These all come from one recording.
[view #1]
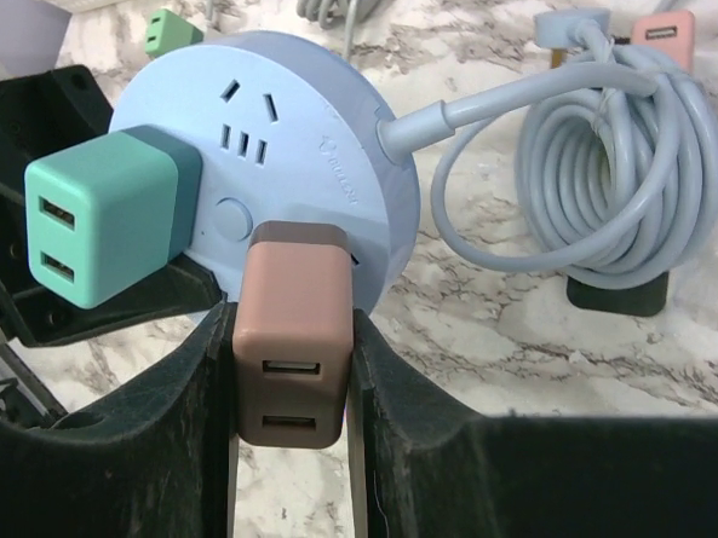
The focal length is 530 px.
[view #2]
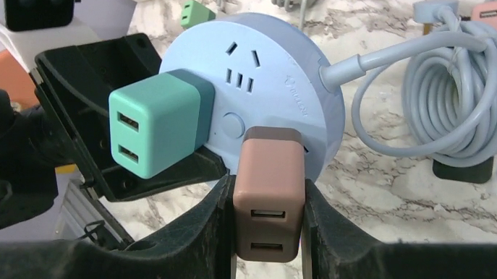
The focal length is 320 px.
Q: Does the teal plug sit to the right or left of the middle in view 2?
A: Left.
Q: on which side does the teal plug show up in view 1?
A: Left.
